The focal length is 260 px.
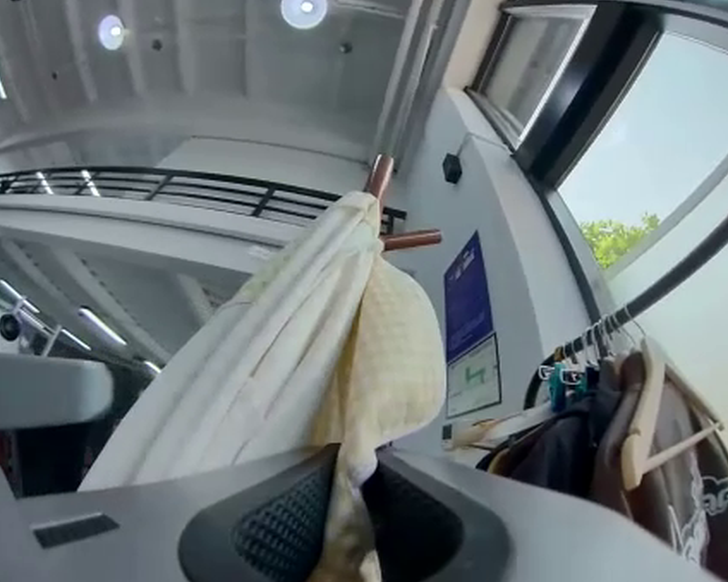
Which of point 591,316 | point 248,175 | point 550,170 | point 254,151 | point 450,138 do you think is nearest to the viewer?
point 591,316

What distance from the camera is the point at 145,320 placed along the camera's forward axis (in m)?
3.422

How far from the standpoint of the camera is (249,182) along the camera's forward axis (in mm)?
2593

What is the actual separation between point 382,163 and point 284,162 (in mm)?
3358

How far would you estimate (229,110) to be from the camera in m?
3.481

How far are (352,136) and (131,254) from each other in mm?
3291

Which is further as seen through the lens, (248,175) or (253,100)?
(253,100)

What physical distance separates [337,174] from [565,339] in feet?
10.464

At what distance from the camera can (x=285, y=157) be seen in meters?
3.258

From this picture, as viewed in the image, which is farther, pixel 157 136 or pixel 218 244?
pixel 157 136

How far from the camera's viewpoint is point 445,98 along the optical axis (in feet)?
6.562

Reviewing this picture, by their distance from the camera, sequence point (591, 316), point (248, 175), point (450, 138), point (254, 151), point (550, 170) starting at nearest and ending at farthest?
point (591, 316) < point (550, 170) < point (450, 138) < point (248, 175) < point (254, 151)

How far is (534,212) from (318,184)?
2567 mm

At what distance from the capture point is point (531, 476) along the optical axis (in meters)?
0.174

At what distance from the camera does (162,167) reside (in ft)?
8.864

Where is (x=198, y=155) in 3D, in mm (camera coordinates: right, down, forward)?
(-2252, -1922, 2991)

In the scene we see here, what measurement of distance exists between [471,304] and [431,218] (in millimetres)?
953

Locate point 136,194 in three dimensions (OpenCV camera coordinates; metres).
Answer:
(-2.558, -1.153, 2.267)

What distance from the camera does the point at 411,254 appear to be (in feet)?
6.521

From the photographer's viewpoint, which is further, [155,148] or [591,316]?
[155,148]

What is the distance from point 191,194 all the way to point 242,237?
115.8 cm

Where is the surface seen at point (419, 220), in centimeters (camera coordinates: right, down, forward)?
(44.3, -56.1, 201.1)

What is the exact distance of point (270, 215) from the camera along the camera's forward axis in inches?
93.84
